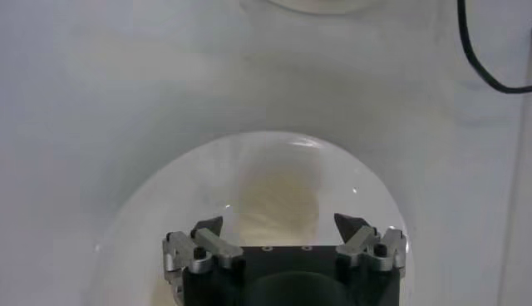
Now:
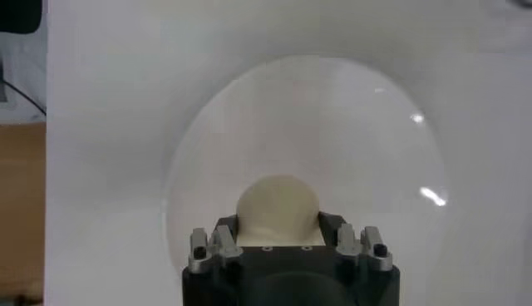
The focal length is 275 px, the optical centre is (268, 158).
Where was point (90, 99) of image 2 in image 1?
[0, 167]
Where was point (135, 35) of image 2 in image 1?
[65, 93]
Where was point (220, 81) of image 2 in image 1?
[166, 149]
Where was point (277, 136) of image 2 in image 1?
[229, 213]
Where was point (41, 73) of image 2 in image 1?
out of view
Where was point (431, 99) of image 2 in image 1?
[401, 171]
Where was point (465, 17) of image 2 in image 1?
[439, 87]
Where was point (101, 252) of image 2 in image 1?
out of view
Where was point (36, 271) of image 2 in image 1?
out of view
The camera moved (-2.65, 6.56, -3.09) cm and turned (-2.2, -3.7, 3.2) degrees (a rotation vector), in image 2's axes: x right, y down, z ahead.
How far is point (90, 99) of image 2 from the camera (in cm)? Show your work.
In image 1: (0, 167)
Lens distortion: small
Corrected for the turn = (0, 167) rotated by (2.2, 3.7, -3.2) degrees = (34, 170)
Shift in y = 170 − 99 = 71 px
Pixels from centre = 170 − 158 = 12 px
Depth = (focal length × move down − pixels from centre × move ahead) / shift = (275 × 6.56 − 12 × (-3.09)) / 71 = (1804 − (-37.08)) / 71 = 1841.08 / 71 = 25.9 cm
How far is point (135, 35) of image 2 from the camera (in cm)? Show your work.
In image 1: (65, 93)
Lens distortion: small
Corrected for the turn = (65, 93) rotated by (2.2, 3.7, -3.2) degrees = (86, 95)
Shift in y = 95 − 35 = 60 px
Pixels from centre = 95 − 158 = -63 px
Depth = (focal length × move down − pixels from centre × move ahead) / shift = (275 × 6.56 − (-63) × (-3.09)) / 60 = (1804 − 194.67) / 60 = 1609.33 / 60 = 26.8 cm
